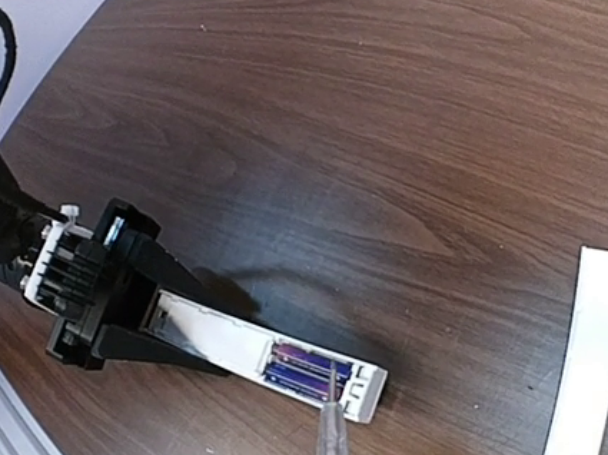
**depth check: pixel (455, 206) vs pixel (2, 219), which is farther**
pixel (455, 206)

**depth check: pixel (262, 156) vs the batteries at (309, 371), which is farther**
pixel (262, 156)

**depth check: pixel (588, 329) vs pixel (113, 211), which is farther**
pixel (113, 211)

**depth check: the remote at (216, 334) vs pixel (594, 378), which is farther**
remote at (216, 334)

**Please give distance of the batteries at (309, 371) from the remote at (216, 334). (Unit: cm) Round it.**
6

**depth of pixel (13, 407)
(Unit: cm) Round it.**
37

